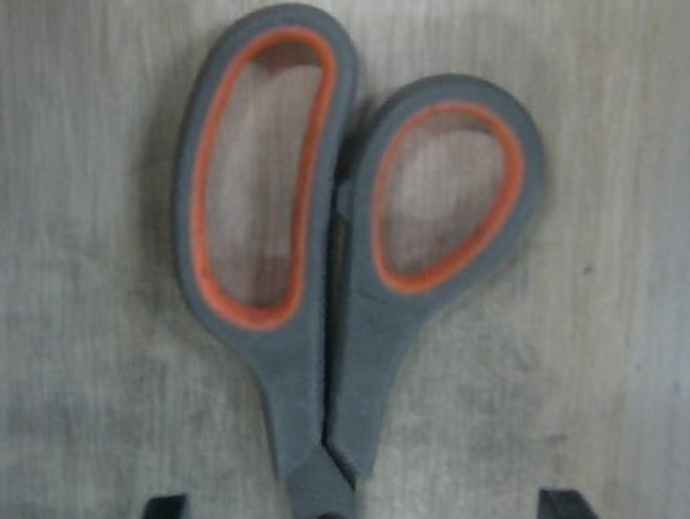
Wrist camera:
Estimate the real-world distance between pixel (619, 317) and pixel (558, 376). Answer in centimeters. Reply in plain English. A straight line from pixel (619, 317) to pixel (558, 376) would be 2.0 centimeters long.
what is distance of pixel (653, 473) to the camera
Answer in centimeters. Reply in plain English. In this image, the depth of pixel (653, 473) is roughly 19.4 centimeters.
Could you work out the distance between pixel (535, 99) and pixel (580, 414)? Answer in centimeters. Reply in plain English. Between pixel (535, 99) and pixel (580, 414), the distance is 7.6 centimeters.
